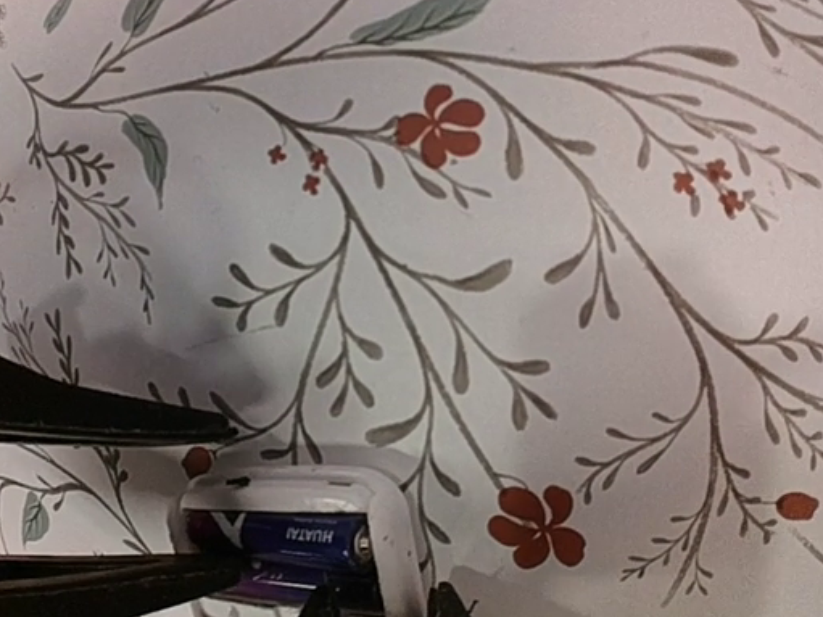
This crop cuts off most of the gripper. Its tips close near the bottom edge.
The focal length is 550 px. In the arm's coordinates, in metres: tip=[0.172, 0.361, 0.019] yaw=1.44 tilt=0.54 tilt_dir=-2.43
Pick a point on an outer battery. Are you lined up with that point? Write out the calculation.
Outer battery: pixel (310, 540)
Where the gripper would land: (405, 575)
Gap right in the picture ≈ -0.012 m
Gap up in the picture ≈ 0.014 m
Picture right, in the arm's axes = (cos(yaw), sin(yaw)) = (cos(1.44), sin(1.44)) = (0.130, 0.991)
Picture up, in the arm's axes = (-sin(yaw), cos(yaw)) = (-0.991, 0.130)
Move = gap right × picture right + gap up × picture up = -0.012 × (0.130, 0.991) + 0.014 × (-0.991, 0.130) = (-0.015, -0.010) m
New position = tip + move = (0.172, 0.361) + (-0.015, -0.010) = (0.157, 0.351) m
Length of the move = √((-0.015)² + (-0.010)²) = 0.018 m
Lined up (within 0.02 m)? 0.018 < 0.02, so yes
